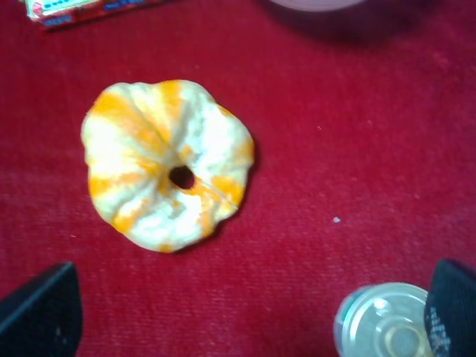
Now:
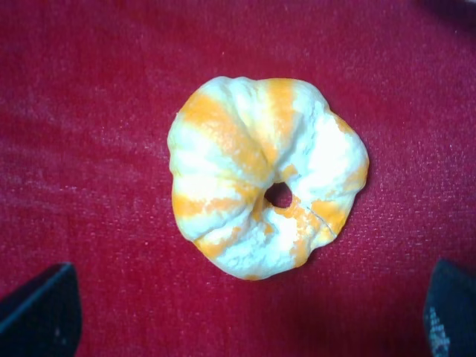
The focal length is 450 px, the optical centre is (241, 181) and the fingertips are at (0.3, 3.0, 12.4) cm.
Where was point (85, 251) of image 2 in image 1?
[19, 250]
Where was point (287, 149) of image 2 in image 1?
[179, 129]
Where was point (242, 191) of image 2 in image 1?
[144, 166]
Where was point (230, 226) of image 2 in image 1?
[139, 198]
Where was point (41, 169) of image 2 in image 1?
out of view
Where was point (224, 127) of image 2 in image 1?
[123, 114]
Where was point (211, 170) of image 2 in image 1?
[117, 151]
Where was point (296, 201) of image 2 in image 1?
[198, 181]
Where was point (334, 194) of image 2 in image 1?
[227, 169]
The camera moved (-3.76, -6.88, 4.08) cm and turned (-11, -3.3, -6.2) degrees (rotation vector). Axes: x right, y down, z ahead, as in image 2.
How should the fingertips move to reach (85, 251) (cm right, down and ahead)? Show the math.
Same point in image 1: (19, 250)
Lens distortion: small
Corrected for the turn = (19, 250) rotated by (11, 3.3, 6.2) degrees = (50, 140)
Parallax in y = 140 - 251 = -111 px
Pixels from centre = 140 - 181 = -41 px
Depth = (focal length × move down - pixels from centre × move ahead) / parallax = (450 × (-6.88) - (-41) × 4.08) / (-111) = (-3096 - (-167.28)) / (-111) = -2928.72 / (-111) = 26.4 cm
Right of the camera = (x - centre x) × depth / focal length = (85 - 241) × 26.4 / 450 = -9.2 cm
Down from the camera = (y - centre y) × depth / focal length = (251 - 181) × 26.4 / 450 = 4.1 cm
From the fingertips = (right, down, depth) - fingertips = (-9.2, 4.1, 26.4) - (0.3, 3.0, 12.4) = (-9.5, 1.1, 14.0) cm
Would closing now pinch that exact spot? no
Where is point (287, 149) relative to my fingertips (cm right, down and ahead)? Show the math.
Same point in image 1: (179, 129)
Lens distortion: small
Corrected for the turn = (179, 129) rotated by (11, 3.3, 6.2) degrees = (214, 34)
Parallax in y = 34 - 149 = -115 px
Pixels from centre = 34 - 181 = -147 px
Depth = (focal length × move down - pixels from centre × move ahead) / parallax = (450 × (-6.88) - (-147) × 4.08) / (-115) = (-3096 - (-599.76)) / (-115) = -2496.24 / (-115) = 21.7 cm
Right of the camera = (x - centre x) × depth / focal length = (287 - 241) × 21.7 / 450 = 2.2 cm
Down from the camera = (y - centre y) × depth / focal length = (149 - 181) × 21.7 / 450 = -1.5 cm
From the fingertips = (right, down, depth) - fingertips = (2.2, -1.5, 21.7) - (0.3, 3.0, 12.4) = (1.9, -4.5, 9.3) cm
Would closing now pinch that exact spot? no
